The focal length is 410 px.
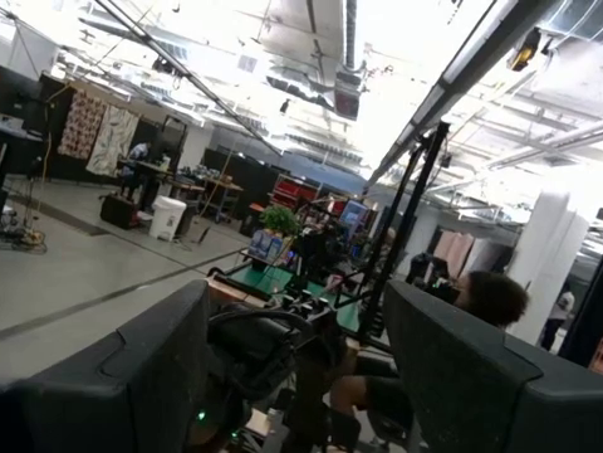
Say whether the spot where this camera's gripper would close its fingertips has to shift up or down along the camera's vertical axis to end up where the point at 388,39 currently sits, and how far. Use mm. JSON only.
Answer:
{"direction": "up", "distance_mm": 1806}

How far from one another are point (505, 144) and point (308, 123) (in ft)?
8.186

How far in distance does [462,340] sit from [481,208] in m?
5.972

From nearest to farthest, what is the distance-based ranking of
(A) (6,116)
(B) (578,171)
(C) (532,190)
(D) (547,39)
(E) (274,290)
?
(E) (274,290) → (D) (547,39) → (A) (6,116) → (B) (578,171) → (C) (532,190)

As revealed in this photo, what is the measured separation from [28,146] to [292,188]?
323.5 centimetres

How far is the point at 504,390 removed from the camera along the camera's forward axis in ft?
0.210

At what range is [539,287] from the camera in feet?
15.829

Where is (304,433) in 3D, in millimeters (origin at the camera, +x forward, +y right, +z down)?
(732, 4, 374)

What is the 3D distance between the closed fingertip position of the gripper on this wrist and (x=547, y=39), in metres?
3.997

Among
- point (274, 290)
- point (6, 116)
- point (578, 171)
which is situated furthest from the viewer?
point (578, 171)

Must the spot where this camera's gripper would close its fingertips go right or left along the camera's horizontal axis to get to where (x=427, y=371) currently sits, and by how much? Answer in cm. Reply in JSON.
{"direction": "right", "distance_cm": 2.5}

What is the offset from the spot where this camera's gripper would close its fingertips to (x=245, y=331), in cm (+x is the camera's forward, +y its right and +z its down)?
(24.6, -5.0, 7.3)

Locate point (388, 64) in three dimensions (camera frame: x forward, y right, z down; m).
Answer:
(4.489, 0.930, -1.745)

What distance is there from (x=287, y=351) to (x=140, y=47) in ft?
19.868

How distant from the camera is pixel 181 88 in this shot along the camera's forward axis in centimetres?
563.2

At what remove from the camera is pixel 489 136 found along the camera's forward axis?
5208 mm

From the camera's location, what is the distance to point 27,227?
3.718 metres

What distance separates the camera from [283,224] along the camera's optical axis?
248.8cm

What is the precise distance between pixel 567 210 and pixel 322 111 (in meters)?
3.149

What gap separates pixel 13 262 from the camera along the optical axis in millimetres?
3182

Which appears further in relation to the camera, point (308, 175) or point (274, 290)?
point (308, 175)

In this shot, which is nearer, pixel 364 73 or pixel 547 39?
pixel 547 39

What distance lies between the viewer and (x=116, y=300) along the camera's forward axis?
329.2 centimetres

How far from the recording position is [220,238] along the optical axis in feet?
20.390

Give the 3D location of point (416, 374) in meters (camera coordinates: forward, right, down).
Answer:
(0.089, 0.024, 0.032)

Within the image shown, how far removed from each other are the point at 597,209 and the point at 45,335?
5391mm

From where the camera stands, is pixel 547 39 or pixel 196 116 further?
pixel 196 116
